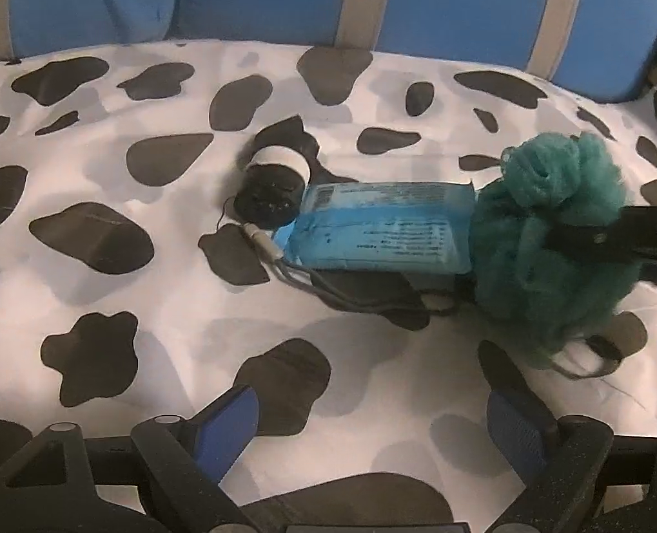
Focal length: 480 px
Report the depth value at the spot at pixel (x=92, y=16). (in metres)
0.388 metres

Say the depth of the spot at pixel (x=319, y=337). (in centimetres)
26.4 centimetres

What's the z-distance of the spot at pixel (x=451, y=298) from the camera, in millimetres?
290 millimetres

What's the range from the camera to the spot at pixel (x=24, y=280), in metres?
0.242 metres

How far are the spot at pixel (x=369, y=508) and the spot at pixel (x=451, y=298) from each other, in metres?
0.141 metres

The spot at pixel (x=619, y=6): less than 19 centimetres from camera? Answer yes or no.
no

